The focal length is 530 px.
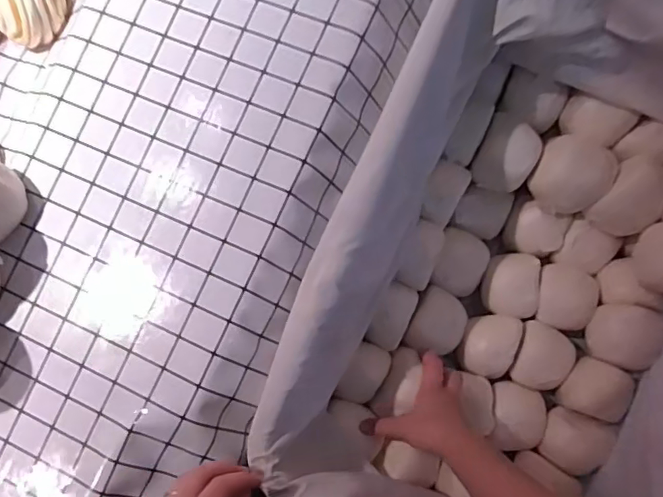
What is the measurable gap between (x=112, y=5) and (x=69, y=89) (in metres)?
0.104

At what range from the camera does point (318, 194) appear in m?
0.570

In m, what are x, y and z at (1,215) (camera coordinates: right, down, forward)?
(-0.344, -0.032, 0.532)

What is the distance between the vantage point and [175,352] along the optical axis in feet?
1.698

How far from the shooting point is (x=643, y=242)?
677 millimetres

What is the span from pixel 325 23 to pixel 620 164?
390mm

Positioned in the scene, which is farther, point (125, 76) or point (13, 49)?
point (13, 49)

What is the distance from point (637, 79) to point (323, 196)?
0.418 meters

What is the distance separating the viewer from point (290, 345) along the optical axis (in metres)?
0.478

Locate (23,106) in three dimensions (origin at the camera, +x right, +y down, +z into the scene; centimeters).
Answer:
(-36.4, -16.3, 62.6)

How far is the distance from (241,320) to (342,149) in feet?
0.695

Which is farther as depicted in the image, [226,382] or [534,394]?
[534,394]

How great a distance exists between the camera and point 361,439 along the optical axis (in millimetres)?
599

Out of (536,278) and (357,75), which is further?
(536,278)

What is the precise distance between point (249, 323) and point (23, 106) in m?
0.381

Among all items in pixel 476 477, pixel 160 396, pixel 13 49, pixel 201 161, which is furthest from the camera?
pixel 13 49

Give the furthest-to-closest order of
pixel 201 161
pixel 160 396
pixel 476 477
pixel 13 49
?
pixel 13 49
pixel 201 161
pixel 160 396
pixel 476 477

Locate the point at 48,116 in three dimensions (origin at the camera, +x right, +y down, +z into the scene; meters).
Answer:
(-0.319, -0.143, 0.597)

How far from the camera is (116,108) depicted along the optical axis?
584mm

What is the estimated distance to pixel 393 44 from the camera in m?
0.620

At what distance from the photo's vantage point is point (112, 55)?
0.599 metres

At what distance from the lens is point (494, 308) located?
731 mm

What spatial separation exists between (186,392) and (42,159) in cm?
30.5
